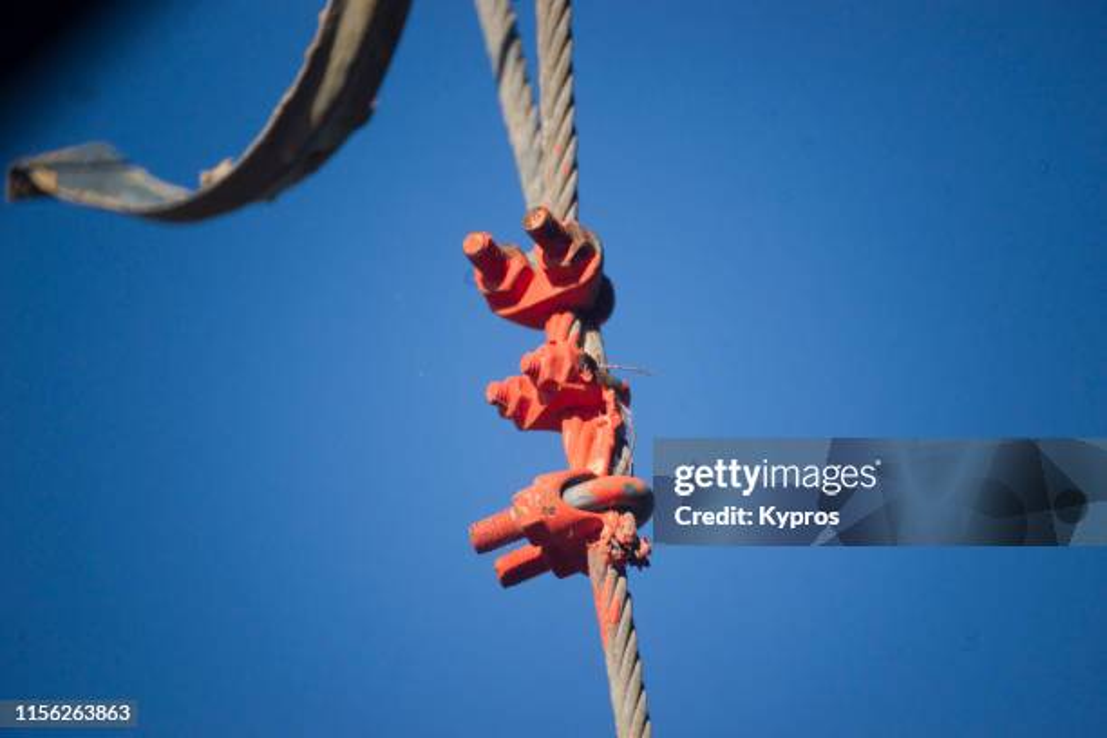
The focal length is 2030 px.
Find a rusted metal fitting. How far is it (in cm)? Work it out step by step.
Location: (565, 523)
Edge pixels: (476, 548), (652, 498)
Apparent span = sqrt((652 - 476)^2 + (548 - 498)^2) = 183 px
True span ≈ 8.0 cm
Depth = focal length * true span / apparent span = 2030 * 8.0 / 183 = 88.7 cm
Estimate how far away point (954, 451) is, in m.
1.200
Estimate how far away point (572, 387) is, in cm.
90.5
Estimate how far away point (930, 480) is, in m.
1.185
